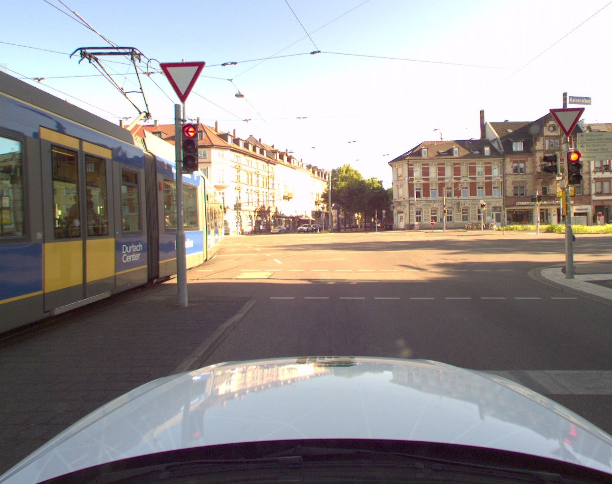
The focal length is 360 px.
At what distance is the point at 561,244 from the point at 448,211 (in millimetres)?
33513

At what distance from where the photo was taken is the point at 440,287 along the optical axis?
7932mm

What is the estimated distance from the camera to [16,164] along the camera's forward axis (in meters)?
4.30

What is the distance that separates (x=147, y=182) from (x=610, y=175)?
7021 cm

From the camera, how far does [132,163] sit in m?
6.85

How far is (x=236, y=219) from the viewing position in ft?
204

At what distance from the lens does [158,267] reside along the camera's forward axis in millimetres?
7879

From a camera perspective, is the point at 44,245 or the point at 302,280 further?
the point at 302,280

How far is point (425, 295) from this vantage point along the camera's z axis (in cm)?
721

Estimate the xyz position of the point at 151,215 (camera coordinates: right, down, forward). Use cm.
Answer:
(-320, -56, 764)

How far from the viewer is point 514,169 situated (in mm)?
55207

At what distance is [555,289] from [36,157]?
31.5ft

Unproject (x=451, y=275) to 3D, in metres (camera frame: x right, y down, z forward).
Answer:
(3.89, 0.88, 9.51)

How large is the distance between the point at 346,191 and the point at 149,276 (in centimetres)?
6011

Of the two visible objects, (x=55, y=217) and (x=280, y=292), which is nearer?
(x=55, y=217)

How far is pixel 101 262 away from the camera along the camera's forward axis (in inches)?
232

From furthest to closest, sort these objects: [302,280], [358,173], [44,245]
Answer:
[358,173]
[302,280]
[44,245]

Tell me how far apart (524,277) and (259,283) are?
268 inches

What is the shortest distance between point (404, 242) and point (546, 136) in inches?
1878

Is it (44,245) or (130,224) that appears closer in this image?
(44,245)

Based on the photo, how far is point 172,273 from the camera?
8617 mm

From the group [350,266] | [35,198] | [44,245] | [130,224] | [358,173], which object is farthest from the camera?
[358,173]

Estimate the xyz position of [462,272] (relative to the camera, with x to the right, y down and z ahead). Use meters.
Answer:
(4.47, 0.84, 10.08)
